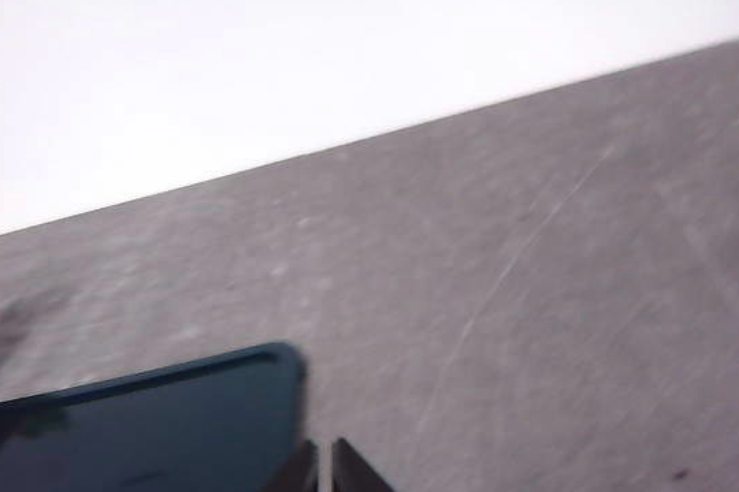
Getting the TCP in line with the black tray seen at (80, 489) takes 127 mm to the left and 134 mm down.
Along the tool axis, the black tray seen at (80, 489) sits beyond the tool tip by 165 mm.
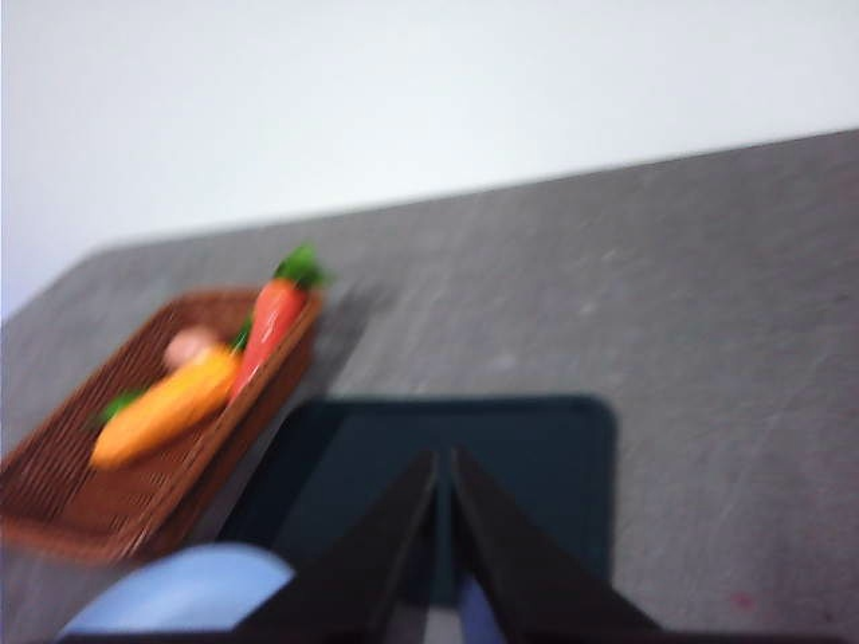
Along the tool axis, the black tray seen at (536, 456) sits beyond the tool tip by 241 mm.
